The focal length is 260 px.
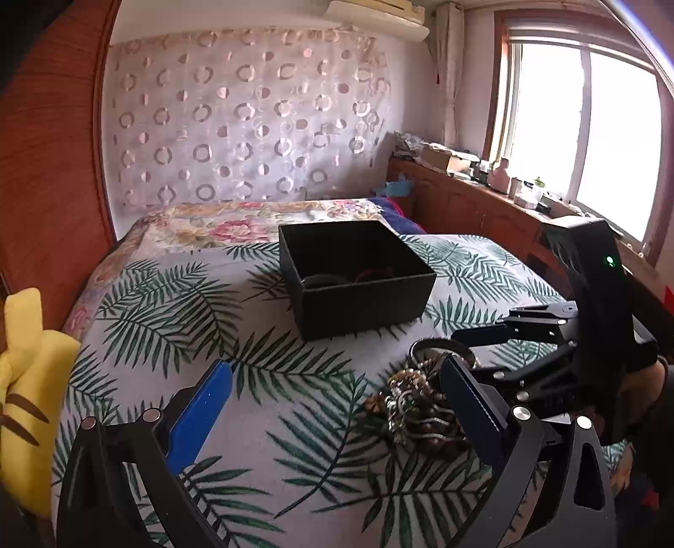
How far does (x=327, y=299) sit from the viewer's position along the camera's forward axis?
199 millimetres

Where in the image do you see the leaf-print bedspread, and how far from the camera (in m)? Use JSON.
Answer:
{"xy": [274, 422], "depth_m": 0.159}

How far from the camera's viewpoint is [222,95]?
1.375 meters

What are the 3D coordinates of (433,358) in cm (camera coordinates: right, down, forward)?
(8.7, 6.5, 21.8)

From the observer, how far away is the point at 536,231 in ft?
3.381

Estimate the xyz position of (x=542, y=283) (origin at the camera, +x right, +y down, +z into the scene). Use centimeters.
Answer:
(36.4, -0.5, 35.4)

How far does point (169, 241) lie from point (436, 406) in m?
1.102

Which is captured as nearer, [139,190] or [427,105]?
[139,190]

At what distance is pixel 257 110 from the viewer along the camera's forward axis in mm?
1542

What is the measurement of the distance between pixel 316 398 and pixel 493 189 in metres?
1.836

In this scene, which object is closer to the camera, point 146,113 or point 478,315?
point 478,315

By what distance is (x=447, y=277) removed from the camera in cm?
33.8

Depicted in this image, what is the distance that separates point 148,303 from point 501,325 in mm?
359

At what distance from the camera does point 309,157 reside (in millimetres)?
1905

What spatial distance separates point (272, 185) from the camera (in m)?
1.942

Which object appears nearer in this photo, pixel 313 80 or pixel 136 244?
pixel 136 244

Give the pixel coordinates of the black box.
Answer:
(358, 278)

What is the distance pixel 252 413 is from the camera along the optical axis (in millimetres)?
162

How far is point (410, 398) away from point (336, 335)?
0.091 m
